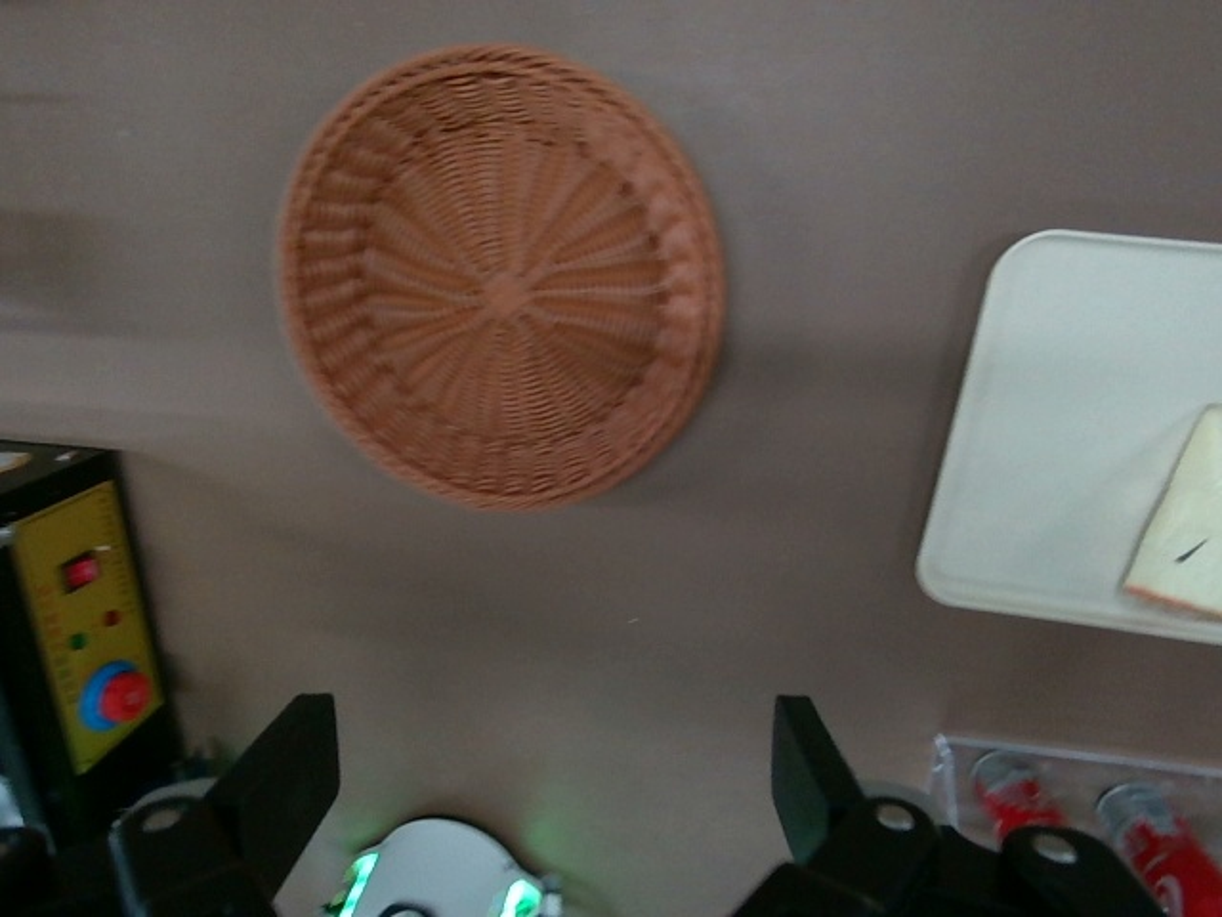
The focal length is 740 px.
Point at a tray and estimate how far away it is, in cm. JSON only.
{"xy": [1070, 423], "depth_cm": 49.5}
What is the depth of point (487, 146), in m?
0.49
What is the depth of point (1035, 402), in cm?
49.3
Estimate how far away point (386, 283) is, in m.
0.53
